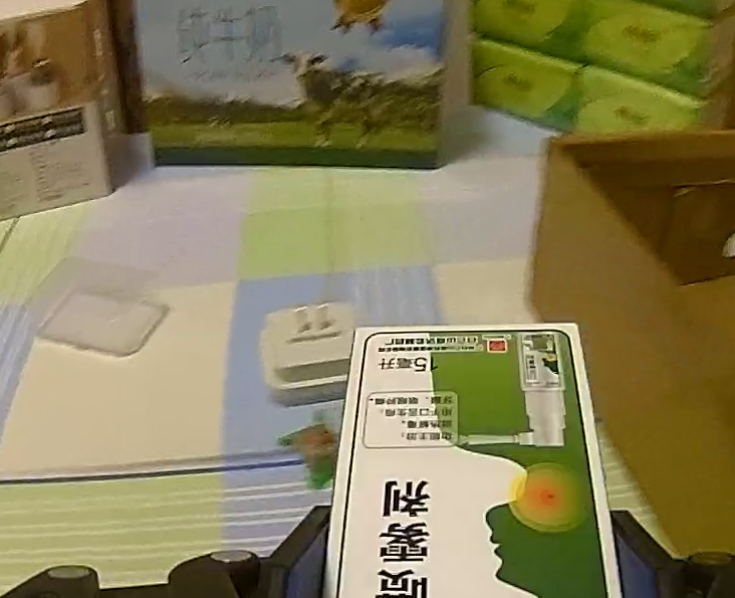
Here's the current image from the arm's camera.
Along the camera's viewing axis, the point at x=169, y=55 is 24.2 inches out.
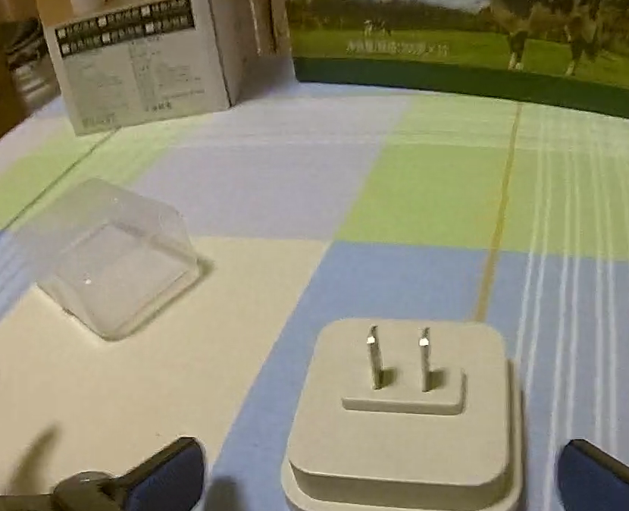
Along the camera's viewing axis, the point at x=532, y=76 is 12.8 inches out.
